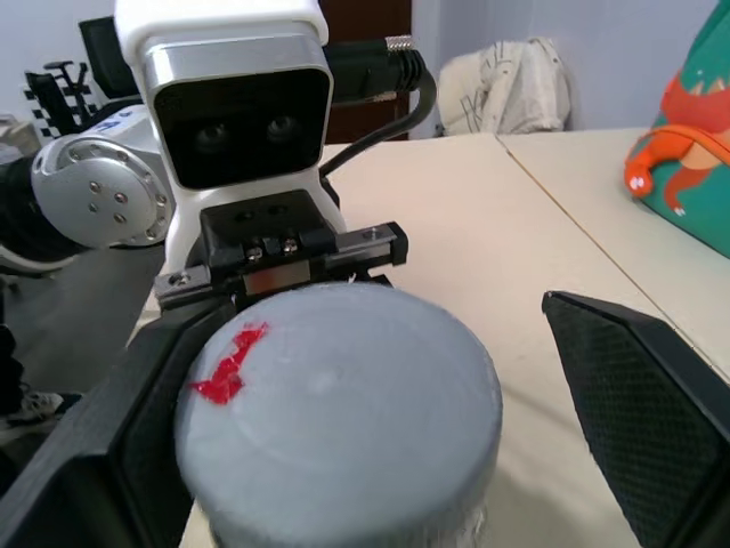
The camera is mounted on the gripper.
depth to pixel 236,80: 10cm.
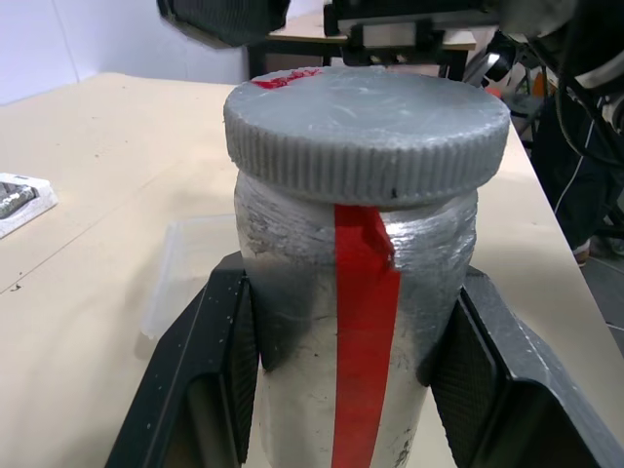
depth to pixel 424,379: 8cm.
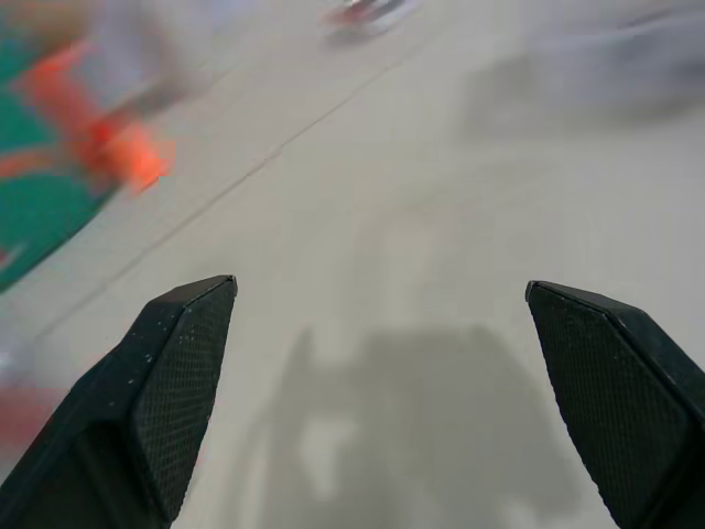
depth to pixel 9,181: 33cm.
